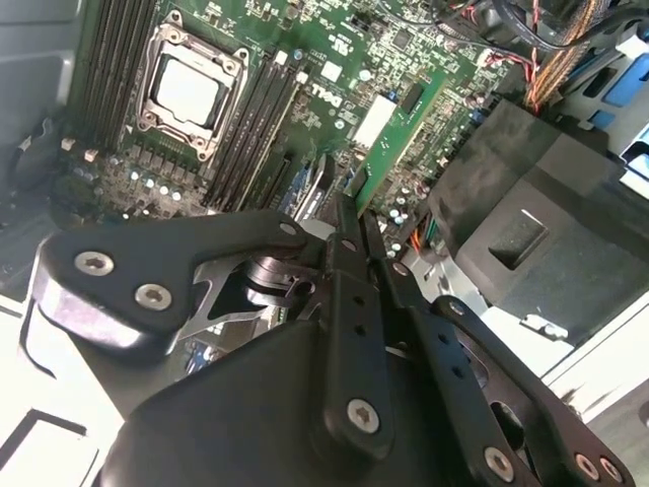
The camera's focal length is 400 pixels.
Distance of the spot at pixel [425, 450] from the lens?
It's about 71 mm away.
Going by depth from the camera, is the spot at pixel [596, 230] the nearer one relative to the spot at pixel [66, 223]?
Yep
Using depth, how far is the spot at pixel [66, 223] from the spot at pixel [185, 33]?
My estimate is 206 mm.
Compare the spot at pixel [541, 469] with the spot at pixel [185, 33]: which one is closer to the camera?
the spot at pixel [541, 469]
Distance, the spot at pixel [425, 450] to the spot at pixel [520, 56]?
Roughly 307 mm.
